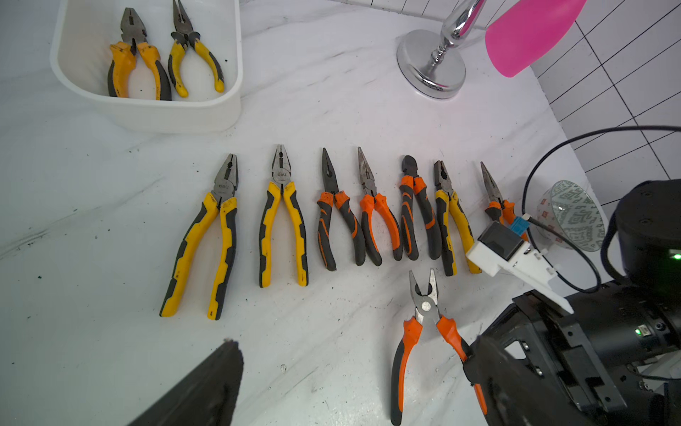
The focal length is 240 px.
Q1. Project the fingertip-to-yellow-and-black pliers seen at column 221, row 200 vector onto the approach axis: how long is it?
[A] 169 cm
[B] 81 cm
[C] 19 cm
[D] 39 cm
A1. [C] 19 cm

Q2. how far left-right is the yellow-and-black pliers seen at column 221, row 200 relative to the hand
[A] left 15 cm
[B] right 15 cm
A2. [A] left 15 cm

